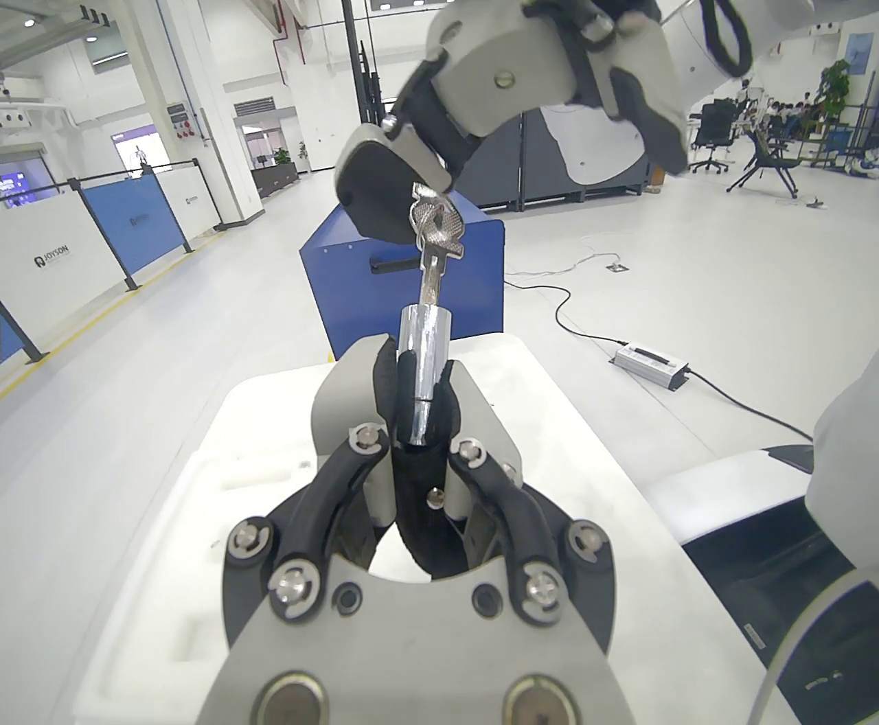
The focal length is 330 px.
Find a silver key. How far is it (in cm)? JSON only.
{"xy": [437, 225], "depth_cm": 12.7}
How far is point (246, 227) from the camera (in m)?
5.438
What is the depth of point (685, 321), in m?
1.719
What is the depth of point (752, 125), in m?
3.655
